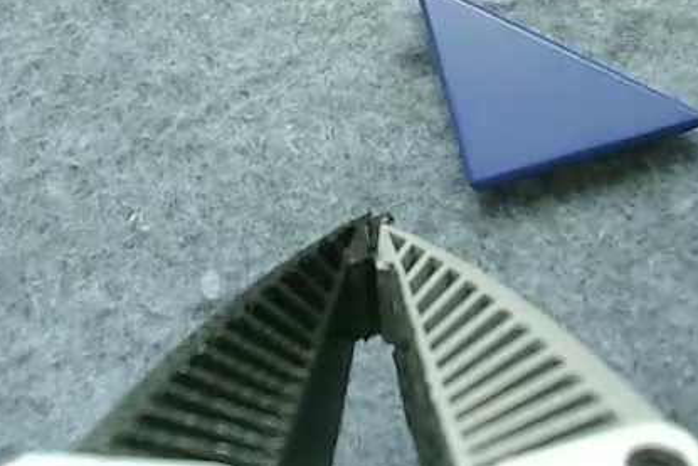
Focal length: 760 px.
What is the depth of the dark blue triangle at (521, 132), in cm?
15.3
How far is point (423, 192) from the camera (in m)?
0.16
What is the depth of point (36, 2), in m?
0.20
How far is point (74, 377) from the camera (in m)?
0.17
